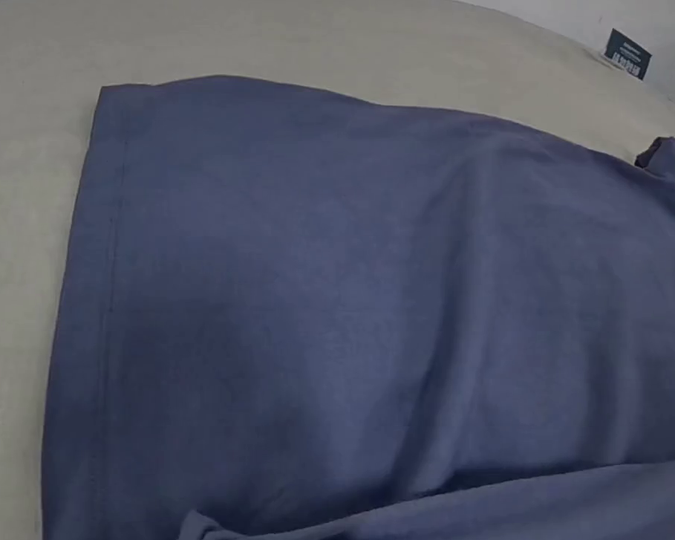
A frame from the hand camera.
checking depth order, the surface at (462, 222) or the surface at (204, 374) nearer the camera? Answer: surface at (204, 374)
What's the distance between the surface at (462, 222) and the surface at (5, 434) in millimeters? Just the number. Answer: 206
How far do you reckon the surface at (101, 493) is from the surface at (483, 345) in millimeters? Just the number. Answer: 142
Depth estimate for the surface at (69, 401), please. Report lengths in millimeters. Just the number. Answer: 104
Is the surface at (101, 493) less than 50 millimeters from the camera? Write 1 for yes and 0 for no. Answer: 0
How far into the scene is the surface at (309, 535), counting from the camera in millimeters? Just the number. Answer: 99
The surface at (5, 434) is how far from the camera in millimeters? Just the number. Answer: 91
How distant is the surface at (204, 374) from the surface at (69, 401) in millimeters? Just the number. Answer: 44
